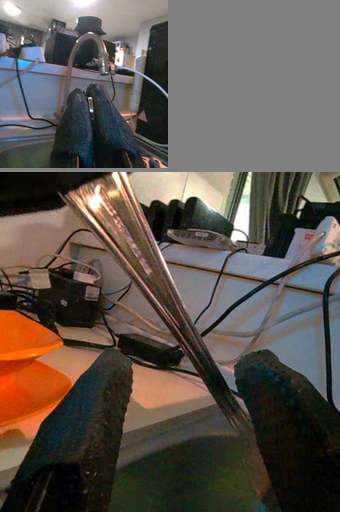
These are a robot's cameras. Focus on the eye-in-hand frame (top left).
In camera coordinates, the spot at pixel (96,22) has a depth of 696 millimeters.
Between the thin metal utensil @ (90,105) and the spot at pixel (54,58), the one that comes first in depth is the thin metal utensil @ (90,105).
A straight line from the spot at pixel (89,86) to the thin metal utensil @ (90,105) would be 18 millimeters long.
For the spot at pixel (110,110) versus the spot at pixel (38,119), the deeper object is the spot at pixel (38,119).
